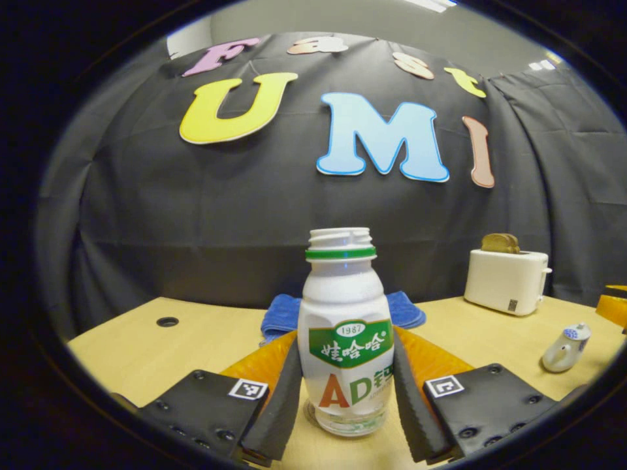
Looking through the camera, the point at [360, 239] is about 106 millimetres away.
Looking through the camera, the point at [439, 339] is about 289 millimetres away.
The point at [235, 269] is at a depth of 490 millimetres.
